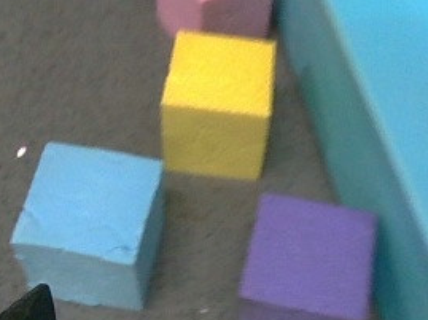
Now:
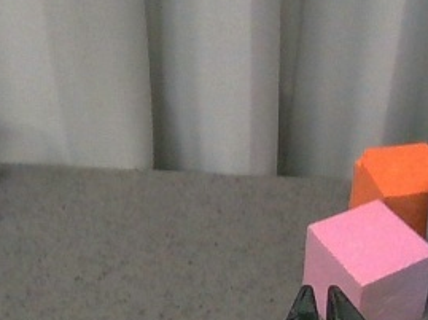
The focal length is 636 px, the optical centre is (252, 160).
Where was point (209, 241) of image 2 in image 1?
out of view
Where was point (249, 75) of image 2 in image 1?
out of view
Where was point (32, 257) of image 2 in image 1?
out of view
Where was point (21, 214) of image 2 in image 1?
out of view
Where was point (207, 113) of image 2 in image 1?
out of view
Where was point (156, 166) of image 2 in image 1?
out of view
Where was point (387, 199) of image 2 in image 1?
out of view
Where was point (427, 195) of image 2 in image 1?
out of view
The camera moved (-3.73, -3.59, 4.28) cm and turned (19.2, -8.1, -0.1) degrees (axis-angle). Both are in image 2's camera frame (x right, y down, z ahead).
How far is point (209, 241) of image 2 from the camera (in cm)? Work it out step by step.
Match in image 1: out of view, so can't triangulate
Depth ≈ 49.5 cm
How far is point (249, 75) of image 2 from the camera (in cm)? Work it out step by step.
Match in image 1: out of view, so can't triangulate
Depth ≈ 51.7 cm
